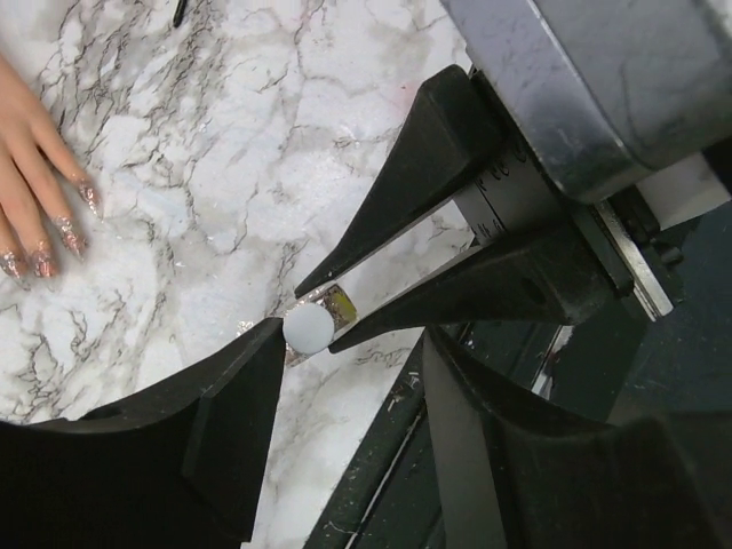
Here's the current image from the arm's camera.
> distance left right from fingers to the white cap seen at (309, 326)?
0.011 m to the left.
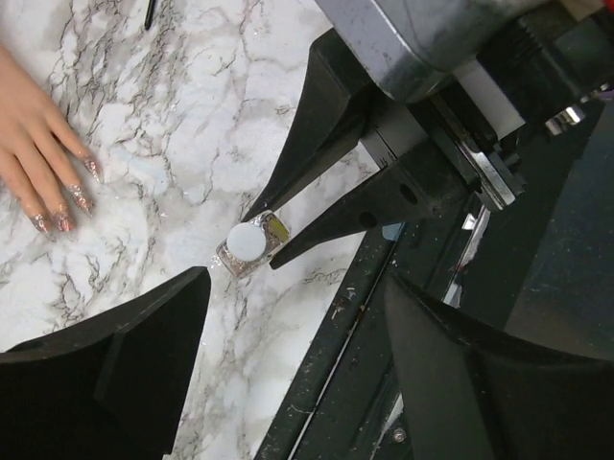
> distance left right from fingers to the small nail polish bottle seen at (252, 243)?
0.016 m to the left.
